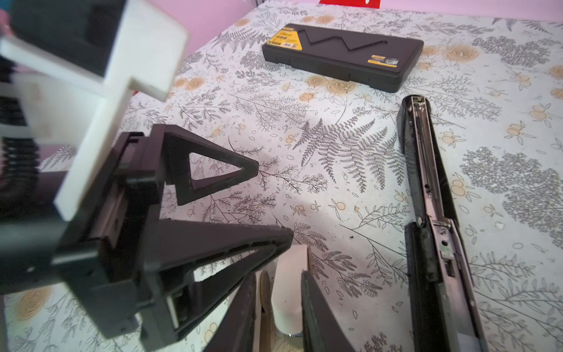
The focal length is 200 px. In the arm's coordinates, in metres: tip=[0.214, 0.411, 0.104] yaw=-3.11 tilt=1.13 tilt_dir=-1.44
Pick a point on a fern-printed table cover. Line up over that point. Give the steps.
Fern-printed table cover: pixel (313, 125)
Where the gripper would land: (290, 296)
Offset right in the picture ≈ 0.036 m
Offset up in the picture ≈ 0.192 m
Picture right, in the arm's axes = (cos(yaw), sin(yaw)) = (cos(-3.11), sin(-3.11)) = (-1.000, -0.032)
Picture up, in the arm's axes = (-sin(yaw), cos(yaw)) = (0.032, -1.000)
Move = offset right × picture right + offset up × picture up = 0.036 × (-1.000, -0.032) + 0.192 × (0.032, -1.000) = (-0.030, -0.193) m
Goal = tip + move = (0.214, 0.411) + (-0.030, -0.193) = (0.184, 0.218) m
Distance to move = √((-0.030)² + (-0.193)²) = 0.195 m
Lined up before moving (within 0.02 m)? 0.195 ≥ 0.02, so no
